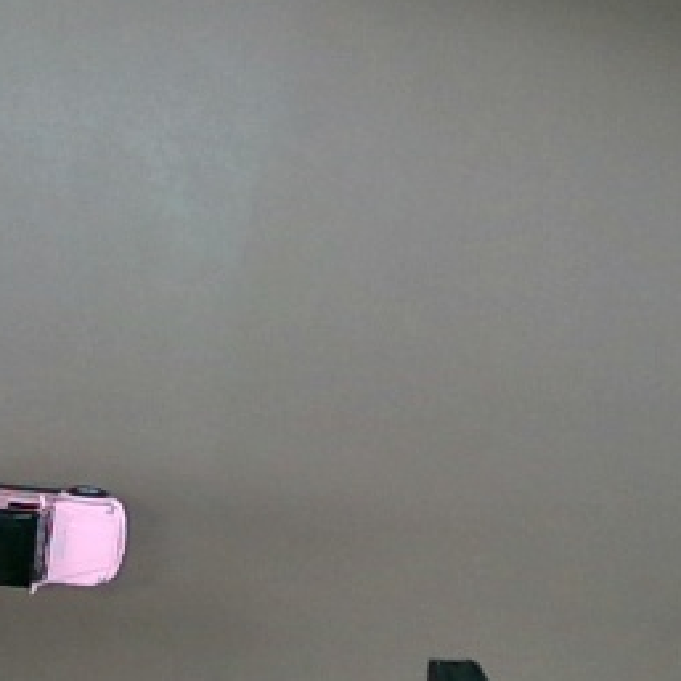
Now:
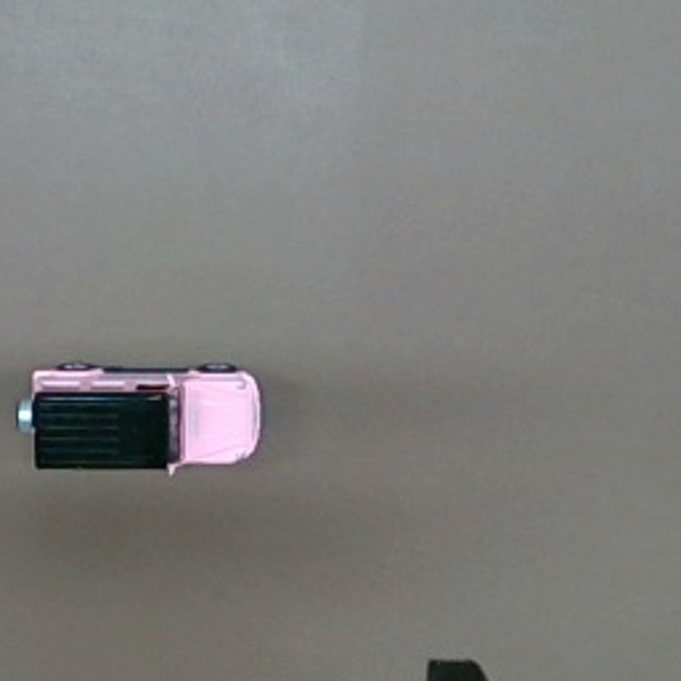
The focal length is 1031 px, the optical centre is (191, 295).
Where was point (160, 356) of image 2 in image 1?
[32, 475]
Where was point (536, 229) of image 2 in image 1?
[395, 387]
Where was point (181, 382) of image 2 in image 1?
[52, 503]
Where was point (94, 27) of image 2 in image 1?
[5, 158]
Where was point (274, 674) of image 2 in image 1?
out of view
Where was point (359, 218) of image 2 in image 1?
[235, 361]
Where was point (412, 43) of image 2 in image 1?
[297, 207]
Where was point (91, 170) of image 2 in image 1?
out of view
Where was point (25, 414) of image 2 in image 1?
out of view
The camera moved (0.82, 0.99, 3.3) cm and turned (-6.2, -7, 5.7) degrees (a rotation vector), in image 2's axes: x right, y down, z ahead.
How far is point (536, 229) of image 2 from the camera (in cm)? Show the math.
In image 1: (395, 387)
Lens distortion: small
Corrected for the turn = (395, 387) rotated by (6.2, 7, -5.7) degrees = (532, 249)
Shift in y = 249 - 229 = 20 px
Pixels from centre = 249 - 295 = -46 px
Depth = (focal length × move down - pixels from centre × move ahead) / shift = (1031 × 0.99 - (-46) × 3.3) / 20 = (1020.69 - (-151.8)) / 20 = 1172.49 / 20 = 58.6 cm
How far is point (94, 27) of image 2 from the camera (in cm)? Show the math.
In image 1: (5, 158)
Lens distortion: small
Corrected for the turn = (5, 158) rotated by (6.2, 7, -5.7) degrees = (112, 59)
Shift in y = 59 - 27 = 32 px
Pixels from centre = 59 - 295 = -236 px
Depth = (focal length × move down - pixels from centre × move ahead) / shift = (1031 × 0.99 - (-236) × 3.3) / 32 = (1020.69 - (-778.8)) / 32 = 1799.49 / 32 = 56.2 cm
